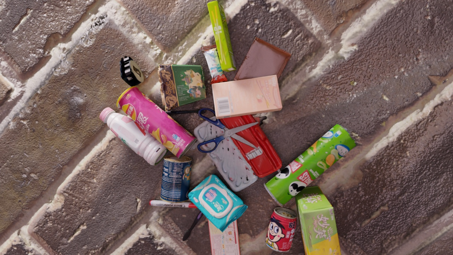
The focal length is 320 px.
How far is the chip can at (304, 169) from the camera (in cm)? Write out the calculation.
Opposite edges: (271, 196), (348, 132)
Physical size across the view ≈ 24.4 cm
Size in pixels = √((348 − 271)² + (196 − 132)²) = 100 px
Distance = focal length × physical size / size in pixels = 320 × 24.4 / 100 = 78.1 cm
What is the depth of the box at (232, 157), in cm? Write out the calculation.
Opposite edges: (204, 121), (242, 189)
Physical size across the view ≈ 19.7 cm
Size in pixels = √((242 − 204)² + (189 − 121)²) = 78 px
Distance = focal length × physical size / size in pixels = 320 × 19.7 / 78 = 80.8 cm
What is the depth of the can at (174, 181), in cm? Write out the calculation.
Opposite edges: (175, 156), (171, 202)
Physical size across the view ≈ 12.0 cm
Size in pixels = √((175 − 171)² + (202 − 156)²) = 46 px
Distance = focal length × physical size / size in pixels = 320 × 12.0 / 46 = 83.5 cm
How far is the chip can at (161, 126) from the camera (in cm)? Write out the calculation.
Opposite edges: (122, 93), (188, 150)
Physical size across the view ≈ 22.1 cm
Size in pixels = √((188 − 122)² + (150 − 93)²) = 87 px
Distance = focal length × physical size / size in pixels = 320 × 22.1 / 87 = 81.3 cm
